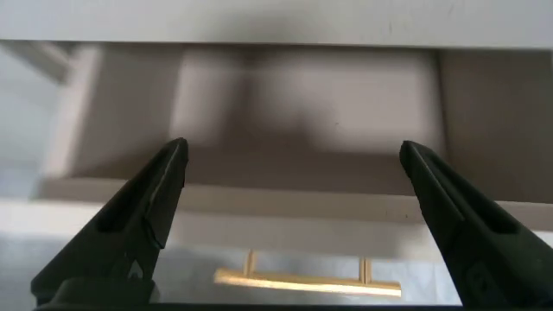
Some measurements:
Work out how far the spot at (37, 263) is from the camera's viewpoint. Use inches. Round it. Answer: 26
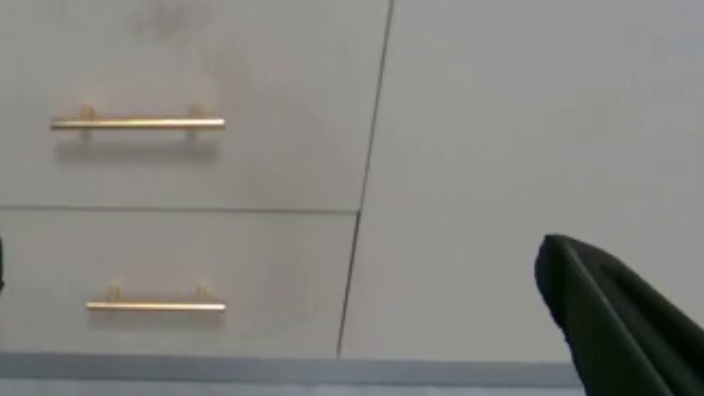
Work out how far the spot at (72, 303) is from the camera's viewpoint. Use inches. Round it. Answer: 27
